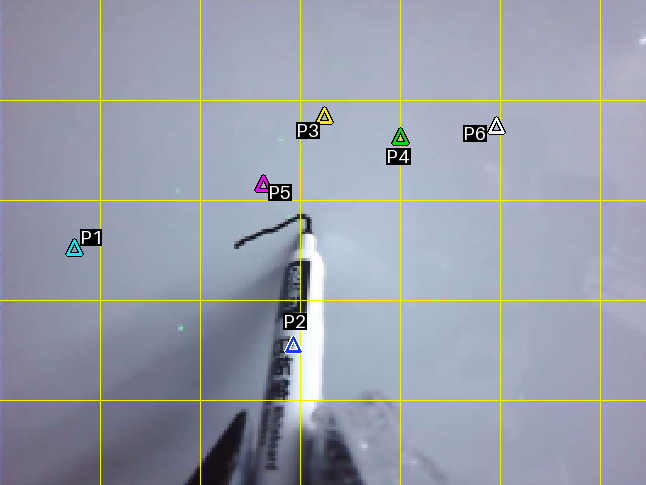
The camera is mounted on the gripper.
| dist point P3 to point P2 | 94 millimeters. |
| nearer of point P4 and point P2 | Point P2. |
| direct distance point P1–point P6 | 183 millimeters. |
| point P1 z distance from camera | 205 millimeters. |
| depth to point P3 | 177 millimeters. |
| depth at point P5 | 187 millimeters. |
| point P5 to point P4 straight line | 57 millimeters. |
